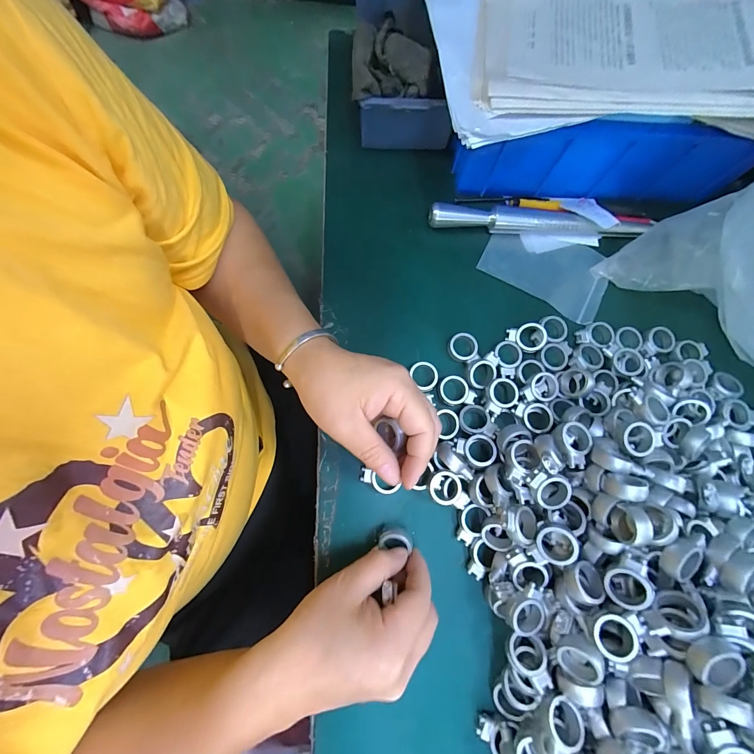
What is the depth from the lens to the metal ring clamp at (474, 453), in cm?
26.9
